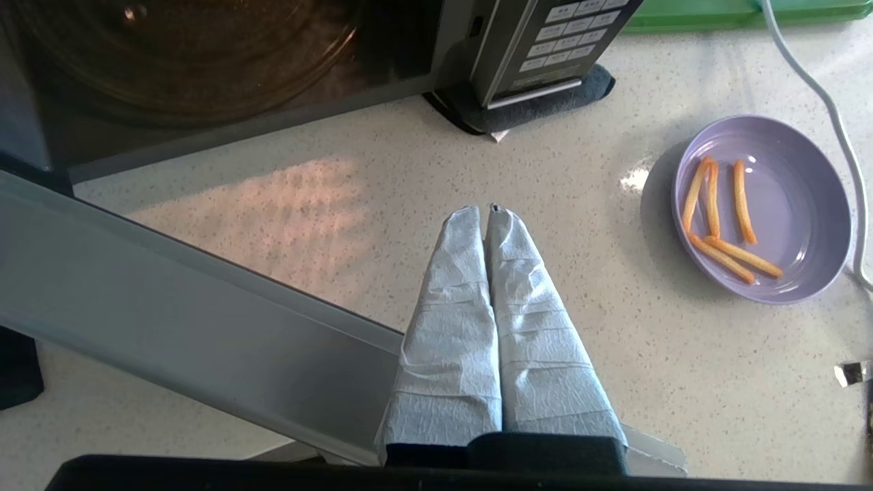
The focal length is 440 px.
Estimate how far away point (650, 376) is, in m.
0.416
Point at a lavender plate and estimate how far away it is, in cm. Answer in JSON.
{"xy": [798, 202], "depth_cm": 44.9}
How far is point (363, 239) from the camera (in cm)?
40.9
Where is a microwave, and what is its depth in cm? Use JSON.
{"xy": [144, 80], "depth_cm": 35.2}
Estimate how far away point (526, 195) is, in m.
0.440
